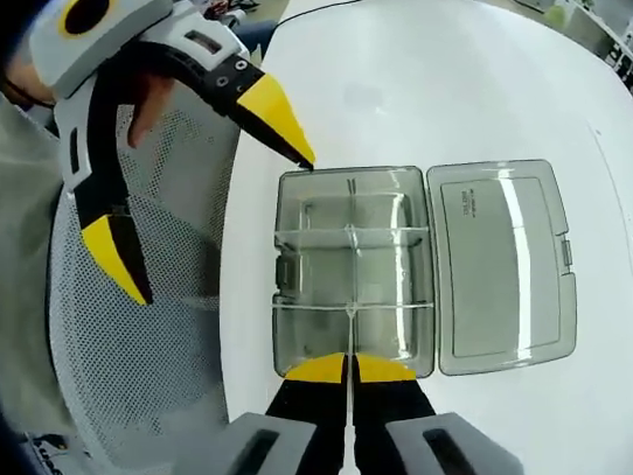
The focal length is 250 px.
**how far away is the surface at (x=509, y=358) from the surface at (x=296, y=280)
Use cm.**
~19.3 centimeters.

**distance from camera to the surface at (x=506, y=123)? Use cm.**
~22.0 centimeters.

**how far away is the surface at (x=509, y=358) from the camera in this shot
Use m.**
~0.123 meters.

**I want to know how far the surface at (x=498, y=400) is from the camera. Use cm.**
~15.2 centimeters.

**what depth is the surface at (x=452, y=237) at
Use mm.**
~169 millimeters.

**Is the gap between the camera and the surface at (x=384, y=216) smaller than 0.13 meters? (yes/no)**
No.

